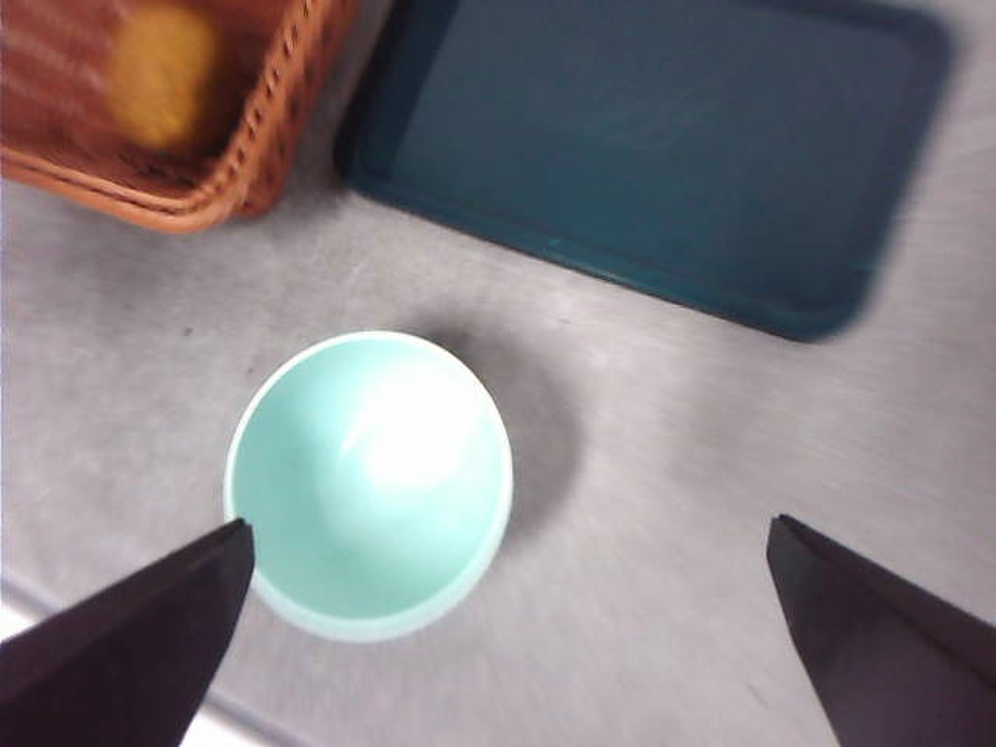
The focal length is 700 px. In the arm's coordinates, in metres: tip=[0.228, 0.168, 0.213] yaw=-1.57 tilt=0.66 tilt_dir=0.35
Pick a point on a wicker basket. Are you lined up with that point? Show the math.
Wicker basket: pixel (64, 147)
Going straight down, the gripper lands at: (624, 545)
Offset right in the picture ≈ -0.294 m
Offset up in the picture ≈ 0.208 m
Picture right, in the arm's axes = (cos(yaw), sin(yaw)) = (cos(-1.57), sin(-1.57)) = (0.001, -1.000)
Picture up, in the arm's axes = (-sin(yaw), cos(yaw)) = (1.000, 0.001)
Move = offset right × picture right + offset up × picture up = -0.294 × (0.001, -1.000) + 0.208 × (1.000, 0.001) = (0.208, 0.294) m
New position = tip + move = (0.228, 0.168) + (0.208, 0.294) = (0.436, 0.462) m
Length of the move = √(0.208² + 0.294²) = 0.360 m
Lined up (within 0.02 m)? 0.360 ≥ 0.02, so no
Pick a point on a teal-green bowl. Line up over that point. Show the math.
Teal-green bowl: pixel (368, 470)
Going straight down, the gripper lands at: (624, 545)
Offset right in the picture ≈ -0.119 m
Offset up in the picture ≈ 0.033 m
Picture right, in the arm's axes = (cos(yaw), sin(yaw)) = (cos(-1.57), sin(-1.57)) = (0.001, -1.000)
Picture up, in the arm's axes = (-sin(yaw), cos(yaw)) = (1.000, 0.001)
Move = offset right × picture right + offset up × picture up = -0.119 × (0.001, -1.000) + 0.033 × (1.000, 0.001) = (0.033, 0.119) m
New position = tip + move = (0.228, 0.168) + (0.033, 0.119) = (0.261, 0.287) m
Length of the move = √(0.033² + 0.119²) = 0.123 m
Lined up before moving (within 0.02 m)? 0.123 ≥ 0.02, so no
